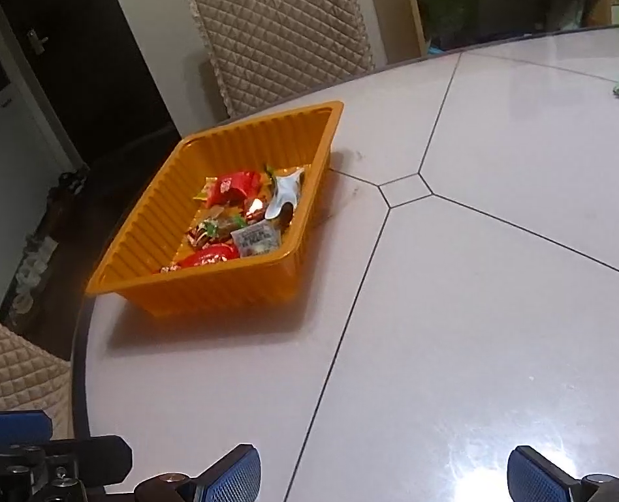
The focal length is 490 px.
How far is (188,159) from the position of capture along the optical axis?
0.600 m

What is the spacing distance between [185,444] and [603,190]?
0.435 meters

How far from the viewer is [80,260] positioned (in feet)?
7.388

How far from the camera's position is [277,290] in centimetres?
41.4

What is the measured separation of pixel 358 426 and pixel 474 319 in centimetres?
11.7

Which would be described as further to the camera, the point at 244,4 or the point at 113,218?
the point at 113,218

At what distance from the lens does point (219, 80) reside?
4.292 feet

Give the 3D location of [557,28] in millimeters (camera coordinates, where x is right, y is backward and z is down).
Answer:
(735, -1283, -742)

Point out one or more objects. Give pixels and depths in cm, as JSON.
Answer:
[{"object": "pale table", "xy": [549, 277], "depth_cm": 34.9}, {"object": "orange ribbed tray", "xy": [151, 215], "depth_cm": 51.8}]

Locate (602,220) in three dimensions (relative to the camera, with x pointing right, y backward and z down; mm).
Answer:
(256, -377, -36)

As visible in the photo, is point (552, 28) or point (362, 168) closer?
point (362, 168)

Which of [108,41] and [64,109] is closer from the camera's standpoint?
[108,41]

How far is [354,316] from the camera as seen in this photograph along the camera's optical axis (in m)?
0.384

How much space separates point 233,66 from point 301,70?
0.190m

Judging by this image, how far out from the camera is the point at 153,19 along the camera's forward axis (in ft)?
4.538

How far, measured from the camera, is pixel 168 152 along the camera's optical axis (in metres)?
2.811

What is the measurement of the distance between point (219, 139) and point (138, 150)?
8.992 feet

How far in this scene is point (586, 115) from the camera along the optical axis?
0.515 meters
